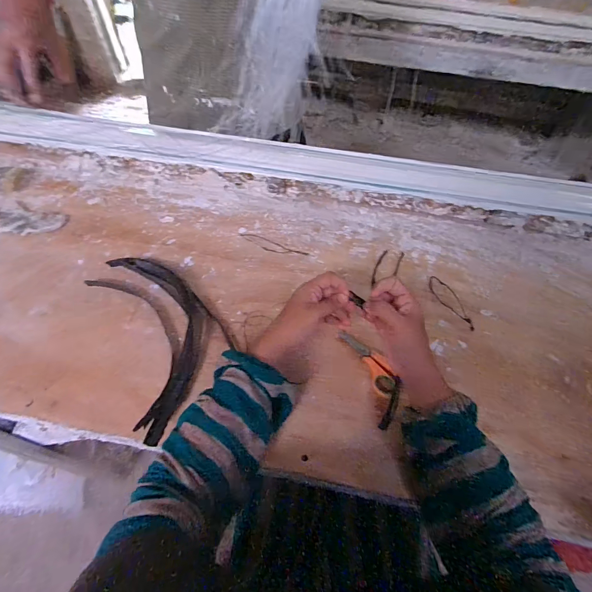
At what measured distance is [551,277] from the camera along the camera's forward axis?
1.944ft

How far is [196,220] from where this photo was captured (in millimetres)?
649

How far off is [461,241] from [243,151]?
44.3 centimetres

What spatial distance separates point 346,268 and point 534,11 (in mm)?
1230

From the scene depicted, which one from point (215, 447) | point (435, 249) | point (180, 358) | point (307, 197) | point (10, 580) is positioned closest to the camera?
point (215, 447)

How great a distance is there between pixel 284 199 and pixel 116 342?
0.388 m

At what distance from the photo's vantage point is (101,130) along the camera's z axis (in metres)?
0.715

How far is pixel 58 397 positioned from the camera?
457 millimetres

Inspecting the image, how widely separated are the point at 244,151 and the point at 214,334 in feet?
1.226

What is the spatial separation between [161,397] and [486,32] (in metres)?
1.394

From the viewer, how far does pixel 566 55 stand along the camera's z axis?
118.0cm

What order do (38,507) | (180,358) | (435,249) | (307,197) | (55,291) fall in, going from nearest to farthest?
(180,358)
(55,291)
(435,249)
(307,197)
(38,507)

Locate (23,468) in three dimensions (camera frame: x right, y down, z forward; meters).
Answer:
(-0.861, 0.546, 1.107)

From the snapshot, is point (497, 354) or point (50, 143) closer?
point (497, 354)

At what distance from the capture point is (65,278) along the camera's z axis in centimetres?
55.7

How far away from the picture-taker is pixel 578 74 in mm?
1197

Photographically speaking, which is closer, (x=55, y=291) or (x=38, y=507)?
(x=55, y=291)

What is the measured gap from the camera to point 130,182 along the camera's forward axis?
0.698 meters

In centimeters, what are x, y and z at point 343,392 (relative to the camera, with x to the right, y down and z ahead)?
(6.4, 13.1, 47.7)

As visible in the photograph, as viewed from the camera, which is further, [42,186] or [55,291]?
[42,186]

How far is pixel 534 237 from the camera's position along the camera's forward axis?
2.072 ft

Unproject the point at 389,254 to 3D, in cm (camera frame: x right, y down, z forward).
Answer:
(16.3, -7.3, 61.2)

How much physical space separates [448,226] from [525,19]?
0.992m
